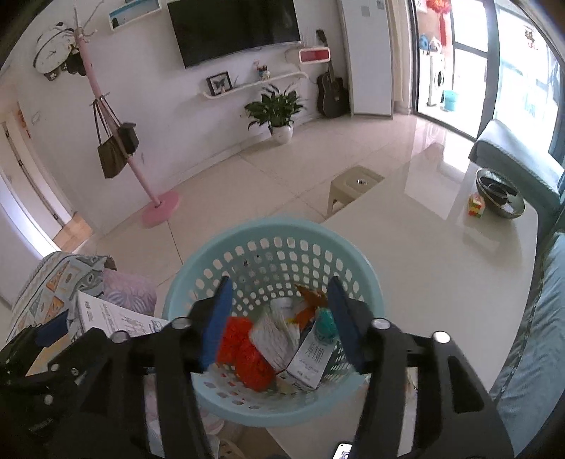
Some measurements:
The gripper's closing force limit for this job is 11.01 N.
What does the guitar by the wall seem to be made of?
The guitar seems to be made of dark-finished wood.
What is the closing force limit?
The closing force limit is 11.01 N.
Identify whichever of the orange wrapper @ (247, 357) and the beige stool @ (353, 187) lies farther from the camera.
The beige stool.
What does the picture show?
It shows a black gripper above a pale green container of packets and small items in a bright living space.
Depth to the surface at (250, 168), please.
162.5 centimetres.
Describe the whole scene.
A black gripper reaches over a round, pale green container holding packets and other small items, including something red. Around it is a bright room with a glossy white table, a tiled floor and a beige stool. Along the far wall are a wall-mounted screen, a potted plant and a guitar, with a bright doorway to the right.
